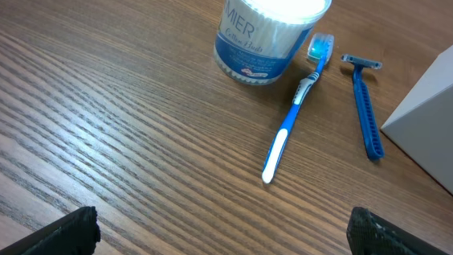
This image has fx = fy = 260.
> sideways + vertical offset from gripper axis to the blue razor at (361,63)
Answer in a sentence.
Slide 0.143 m right and 0.013 m up.
> I need to point straight at the blue toothbrush at (321,43). How much left/right, how much up/down? Answer in a sentence.
Slide 0.105 m right and 0.030 m up.
> What's the approach distance from the fingertips to the blue razor at (361,63)? Tell me briefly.
Roughly 0.204 m.
> 0.1 m forward along the gripper axis — would that still leave it short of the blue toothbrush at (321,43)? (Y/N)
Y
